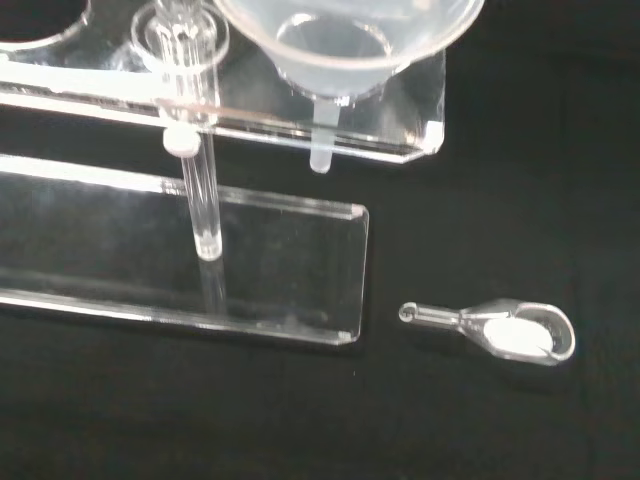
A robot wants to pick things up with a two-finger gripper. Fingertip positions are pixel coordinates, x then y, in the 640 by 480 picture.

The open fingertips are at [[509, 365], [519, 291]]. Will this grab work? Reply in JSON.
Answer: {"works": true}

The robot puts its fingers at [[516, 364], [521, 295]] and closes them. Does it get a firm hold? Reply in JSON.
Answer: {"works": true}

